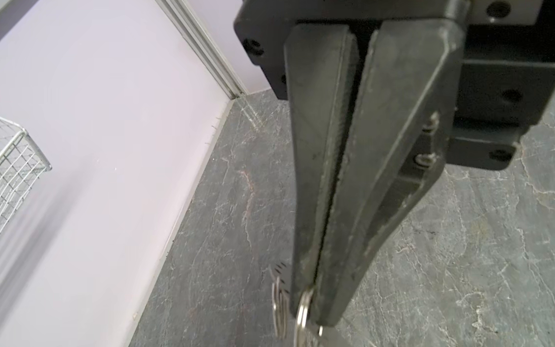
[request] point (185,145) or point (42,27) nearer to camera
[reply] point (42,27)
[request] Kindly provide the distance between point (42,27) and point (178,134). Roughly is fine.
[reply] about 27 centimetres
[request] Give the depth of point (478,232) relative to the camera. Roughly is fine.
[reply] about 36 centimetres
[request] How far is point (478,232) to point (185,145)? Roughly is fine.
[reply] about 59 centimetres
[request] How far back from the lens is point (138,215)? Roughly is fine.
[reply] about 63 centimetres
